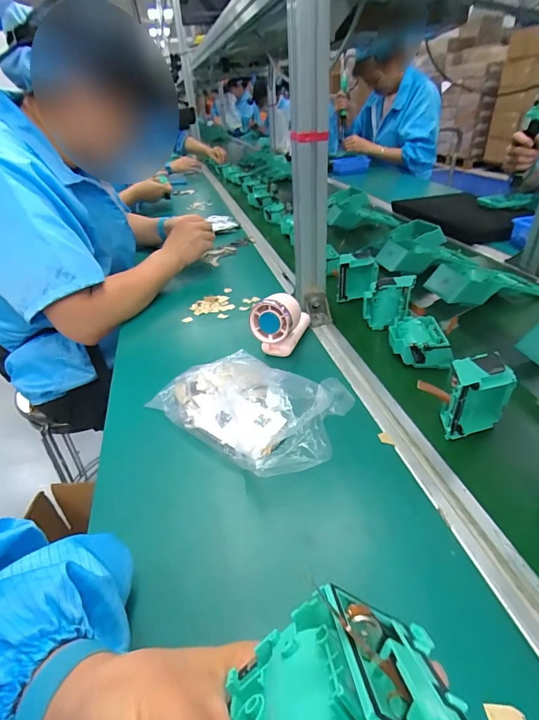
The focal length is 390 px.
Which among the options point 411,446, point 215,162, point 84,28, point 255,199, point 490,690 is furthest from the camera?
point 215,162

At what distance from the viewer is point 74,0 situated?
517 mm

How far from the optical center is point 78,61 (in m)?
0.63

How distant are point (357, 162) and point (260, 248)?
3.100 ft

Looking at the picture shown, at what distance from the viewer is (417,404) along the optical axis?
50.4cm

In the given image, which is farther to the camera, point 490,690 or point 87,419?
point 87,419

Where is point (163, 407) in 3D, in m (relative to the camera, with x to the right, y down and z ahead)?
(-0.126, 0.056, 0.464)

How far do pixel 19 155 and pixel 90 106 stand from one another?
0.25 meters

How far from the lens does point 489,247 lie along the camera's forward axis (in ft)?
2.87

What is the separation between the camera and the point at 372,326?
1.971 feet

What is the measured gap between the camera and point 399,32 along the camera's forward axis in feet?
4.55

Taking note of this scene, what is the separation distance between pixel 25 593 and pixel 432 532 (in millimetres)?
289

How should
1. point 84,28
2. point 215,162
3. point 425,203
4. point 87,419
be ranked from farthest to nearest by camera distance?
point 215,162, point 425,203, point 87,419, point 84,28

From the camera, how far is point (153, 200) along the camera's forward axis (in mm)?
1302

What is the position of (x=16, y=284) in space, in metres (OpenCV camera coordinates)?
(-0.398, -0.118, 0.611)

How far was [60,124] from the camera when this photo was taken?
0.81m

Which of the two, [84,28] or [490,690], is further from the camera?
[84,28]

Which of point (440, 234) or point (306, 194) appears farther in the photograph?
point (440, 234)

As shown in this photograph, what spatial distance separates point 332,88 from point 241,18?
1.39 meters

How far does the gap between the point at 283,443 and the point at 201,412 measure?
0.339 feet

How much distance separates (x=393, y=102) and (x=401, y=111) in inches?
5.35

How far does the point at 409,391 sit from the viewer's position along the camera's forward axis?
20.45 inches

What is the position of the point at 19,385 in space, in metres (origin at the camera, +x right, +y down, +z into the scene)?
(-0.506, 0.052, 0.787)
